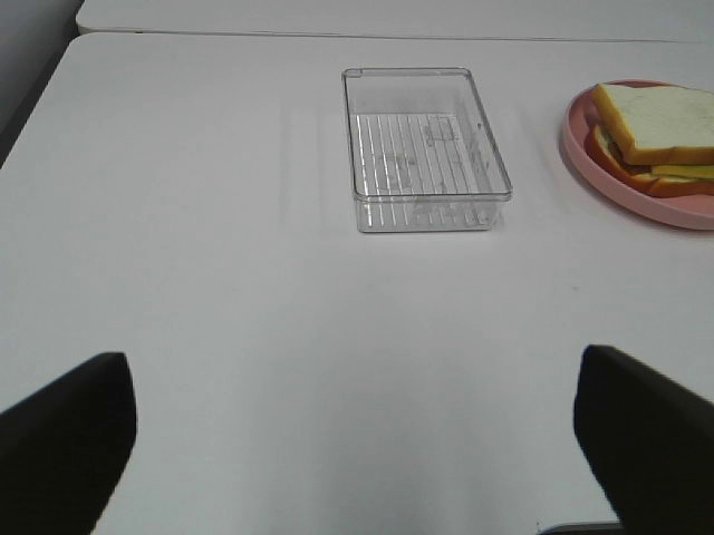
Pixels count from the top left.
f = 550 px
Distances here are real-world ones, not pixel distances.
1. Please give distance of the spot at (16, 183) from the spot at (388, 483). Answer in a sentence.
The actual distance between the spot at (16, 183) and the spot at (388, 483) is close to 0.416 metres.
2. Give the depth of the spot at (16, 183) relative to the camera. Answer in a sentence.
From the lens, the spot at (16, 183) is about 0.502 metres away.
3. What's the depth to the spot at (169, 174)? Answer in a sentence.
The distance between the camera and the spot at (169, 174) comes out to 0.517 metres.
4. which is nearer, the spot at (502, 48) or the spot at (368, 269)
Answer in a sentence.
The spot at (502, 48) and the spot at (368, 269) differ in depth, and the closer of them is the spot at (368, 269).
5. The spot at (668, 478) is how far from the camera? Answer in a sentence.
From where the picture was taken, the spot at (668, 478) is about 0.091 metres away.
6. does the spot at (388, 483) sit further than 0.19 metres away from the lens
Yes.
